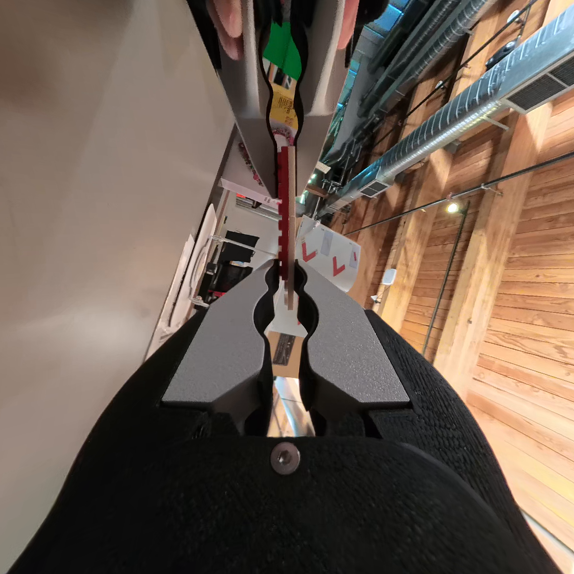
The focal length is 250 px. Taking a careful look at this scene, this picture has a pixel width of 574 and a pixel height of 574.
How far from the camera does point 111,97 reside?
0.119 meters

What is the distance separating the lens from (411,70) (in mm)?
4777

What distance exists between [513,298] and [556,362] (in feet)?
2.151

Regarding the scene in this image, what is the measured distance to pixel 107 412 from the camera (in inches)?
2.48

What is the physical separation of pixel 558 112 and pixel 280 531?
4.134 m

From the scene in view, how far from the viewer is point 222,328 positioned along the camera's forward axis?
0.088 meters

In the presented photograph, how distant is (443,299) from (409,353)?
145.81 inches

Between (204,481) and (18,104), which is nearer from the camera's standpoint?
(204,481)

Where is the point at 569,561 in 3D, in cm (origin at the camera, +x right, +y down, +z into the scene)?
(172.3, 167.0, 154.3)

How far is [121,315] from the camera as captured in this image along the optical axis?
0.701ft

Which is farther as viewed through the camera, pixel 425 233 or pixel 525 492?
pixel 425 233

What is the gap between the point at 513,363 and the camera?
2258mm

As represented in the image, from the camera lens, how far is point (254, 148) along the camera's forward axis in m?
0.126

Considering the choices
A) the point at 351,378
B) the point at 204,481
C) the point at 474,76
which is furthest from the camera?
the point at 474,76

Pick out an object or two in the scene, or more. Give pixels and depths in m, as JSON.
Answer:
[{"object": "assembly", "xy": [291, 231], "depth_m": 0.124}]

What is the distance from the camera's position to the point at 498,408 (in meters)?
2.266

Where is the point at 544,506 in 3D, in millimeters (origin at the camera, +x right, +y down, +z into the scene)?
(1843, 1575, 1810)

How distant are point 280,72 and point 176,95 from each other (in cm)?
45.0
